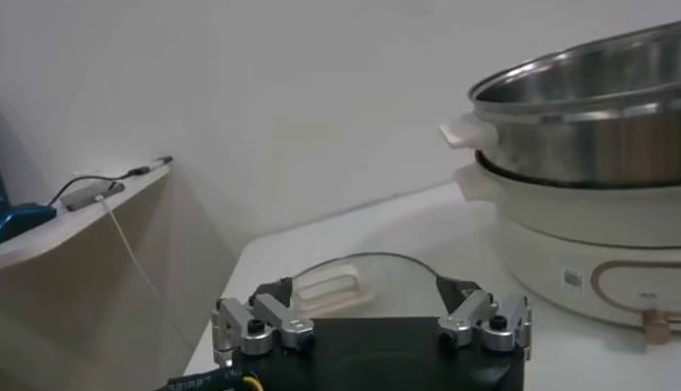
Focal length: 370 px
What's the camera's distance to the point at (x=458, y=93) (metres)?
That's 0.688 metres.

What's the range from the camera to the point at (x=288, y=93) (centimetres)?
Maybe 69.2 centimetres.

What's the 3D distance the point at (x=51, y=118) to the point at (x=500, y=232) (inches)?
Roughly 32.5 inches.

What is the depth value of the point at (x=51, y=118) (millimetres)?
Maybe 712 millimetres.

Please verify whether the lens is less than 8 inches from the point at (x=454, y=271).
nope

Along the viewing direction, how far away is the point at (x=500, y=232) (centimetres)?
41.9 centimetres or so.

